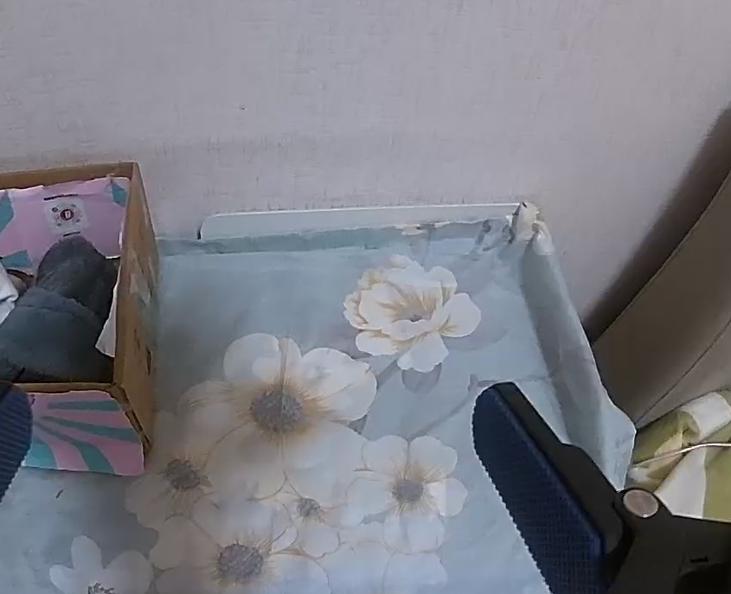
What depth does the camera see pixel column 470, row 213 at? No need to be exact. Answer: approx. 43 cm
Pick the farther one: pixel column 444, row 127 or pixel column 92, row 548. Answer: pixel column 444, row 127
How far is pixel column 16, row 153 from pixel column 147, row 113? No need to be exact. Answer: approx. 11 cm
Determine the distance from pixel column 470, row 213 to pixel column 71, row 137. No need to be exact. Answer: approx. 31 cm
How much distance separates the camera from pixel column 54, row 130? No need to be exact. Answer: approx. 30 cm
